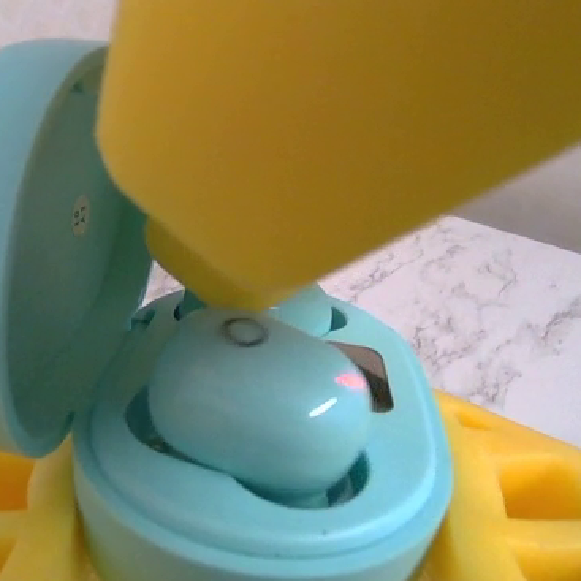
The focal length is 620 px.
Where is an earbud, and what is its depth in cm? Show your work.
Location: (255, 399)
Edges: (162, 353), (360, 452)
Size in the image = sqrt((360 - 162)^2 + (452 - 353)^2) = 221 px
True size: about 2.1 cm
Depth = focal length * true size / size in the image = 620 * 2.1 / 221 = 5.9 cm
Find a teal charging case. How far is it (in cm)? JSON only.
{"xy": [34, 344], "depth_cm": 6.6}
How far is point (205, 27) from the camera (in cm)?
3.2
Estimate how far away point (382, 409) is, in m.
0.066
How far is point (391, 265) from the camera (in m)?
0.632
